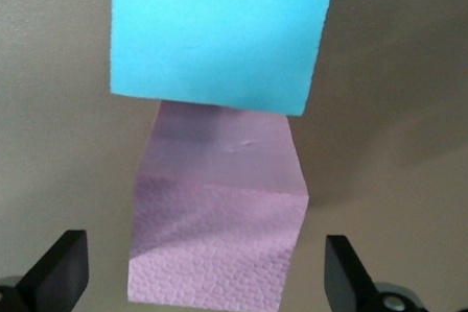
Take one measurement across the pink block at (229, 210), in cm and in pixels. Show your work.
True size ≈ 5.8 cm
Edges: (134, 200), (303, 218)
Apparent size = √((303 - 134)² + (218 - 200)²) = 170 px
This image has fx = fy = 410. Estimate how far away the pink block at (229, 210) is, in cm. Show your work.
Distance = focal length · true size / apparent size = 410 · 5.8 / 170 = 14.0 cm
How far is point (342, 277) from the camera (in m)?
0.126
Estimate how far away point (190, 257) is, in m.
0.144
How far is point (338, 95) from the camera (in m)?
0.187
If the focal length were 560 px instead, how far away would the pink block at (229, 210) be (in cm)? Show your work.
Distance = focal length · true size / apparent size = 560 · 5.8 / 170 = 19.1 cm
